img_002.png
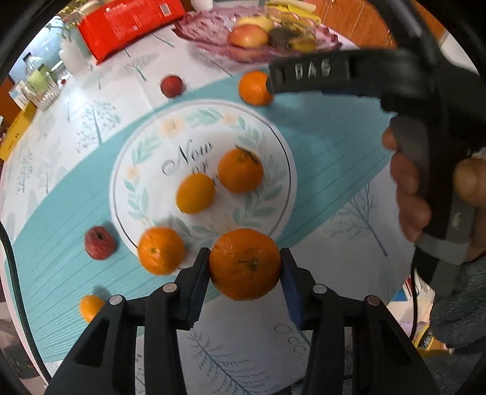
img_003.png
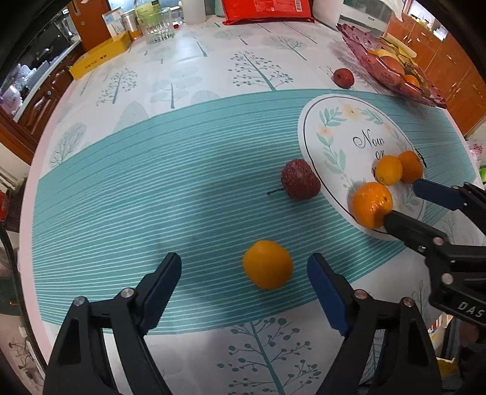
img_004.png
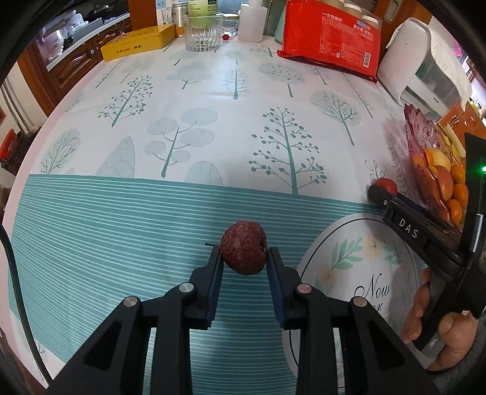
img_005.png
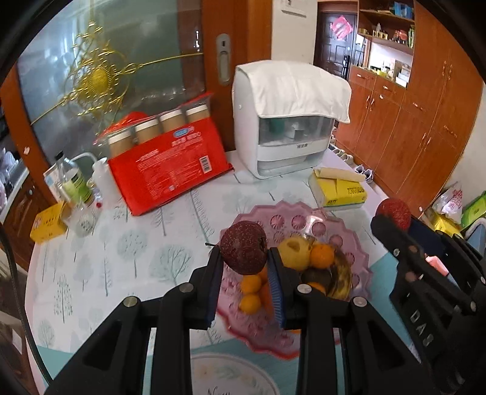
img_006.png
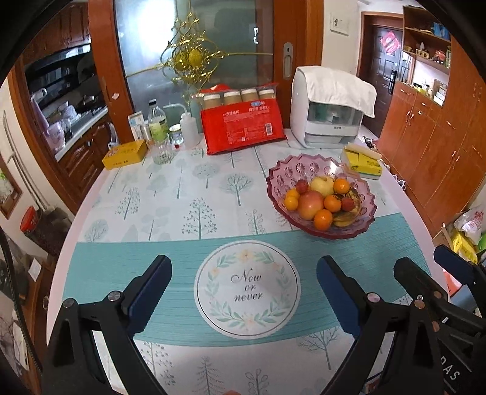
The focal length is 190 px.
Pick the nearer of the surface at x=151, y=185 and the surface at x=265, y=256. surface at x=265, y=256
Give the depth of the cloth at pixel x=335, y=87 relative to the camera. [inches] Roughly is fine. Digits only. 18
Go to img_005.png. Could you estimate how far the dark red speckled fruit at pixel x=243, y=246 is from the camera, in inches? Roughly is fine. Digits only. 4
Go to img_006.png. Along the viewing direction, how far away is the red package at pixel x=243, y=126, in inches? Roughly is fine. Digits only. 23
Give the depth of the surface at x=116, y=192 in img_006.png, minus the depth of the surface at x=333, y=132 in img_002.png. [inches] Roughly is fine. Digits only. 12
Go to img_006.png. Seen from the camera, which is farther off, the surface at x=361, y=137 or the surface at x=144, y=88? surface at x=361, y=137
